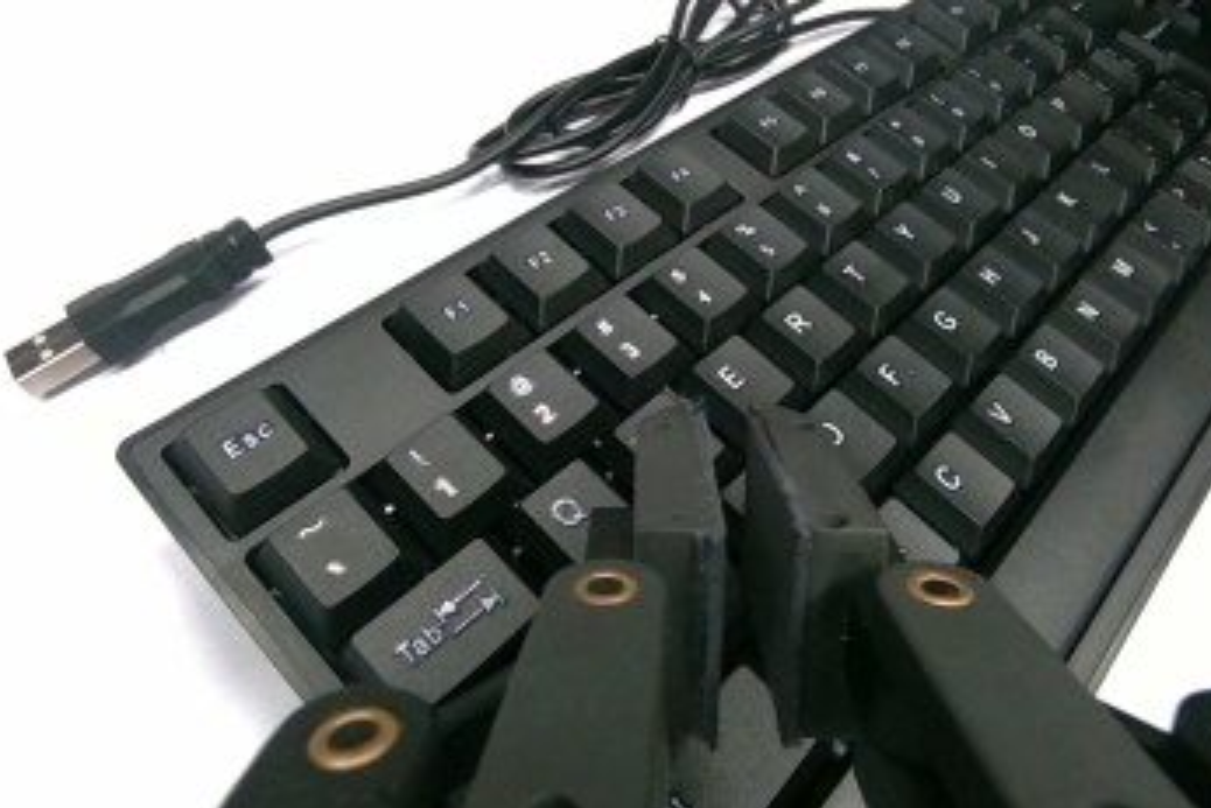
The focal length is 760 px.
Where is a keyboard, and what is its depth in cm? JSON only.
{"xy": [981, 246], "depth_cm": 16.6}
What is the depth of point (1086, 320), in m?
0.154
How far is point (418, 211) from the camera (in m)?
0.169
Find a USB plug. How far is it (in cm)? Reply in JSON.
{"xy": [120, 316], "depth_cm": 13.3}
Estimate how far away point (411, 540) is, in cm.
11.1
